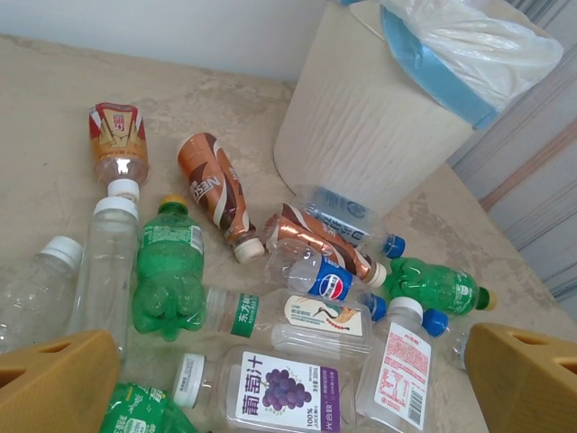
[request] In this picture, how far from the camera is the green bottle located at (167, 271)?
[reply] about 0.303 metres
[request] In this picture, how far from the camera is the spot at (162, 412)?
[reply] about 0.258 metres
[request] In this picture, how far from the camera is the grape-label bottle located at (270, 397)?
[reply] about 0.289 metres
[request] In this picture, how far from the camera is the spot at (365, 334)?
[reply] about 0.332 metres
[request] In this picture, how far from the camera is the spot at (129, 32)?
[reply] about 0.580 metres
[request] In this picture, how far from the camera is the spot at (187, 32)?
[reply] about 0.607 metres
